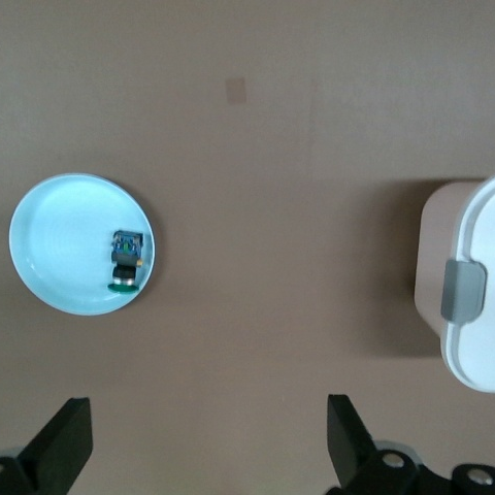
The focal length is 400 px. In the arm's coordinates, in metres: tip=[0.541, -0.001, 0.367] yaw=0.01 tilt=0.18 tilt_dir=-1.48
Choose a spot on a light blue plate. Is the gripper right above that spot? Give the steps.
Light blue plate: pixel (65, 222)
Where the gripper would land: (224, 225)
Offset right in the picture ≈ -0.208 m
Offset up in the picture ≈ 0.009 m
Picture right, in the arm's axes = (cos(yaw), sin(yaw)) = (cos(0.01), sin(0.01)) = (1.000, 0.010)
Picture up, in the arm's axes = (-sin(yaw), cos(yaw)) = (-0.010, 1.000)
Move = offset right × picture right + offset up × picture up = -0.208 × (1.000, 0.010) + 0.009 × (-0.010, 1.000) = (-0.208, 0.007) m
Goal = tip + move = (0.541, -0.001) + (-0.208, 0.007) = (0.333, 0.006) m
Distance to move = √((-0.208)² + 0.007²) = 0.208 m
Lined up (within 0.02 m)? 0.208 ≥ 0.02, so no
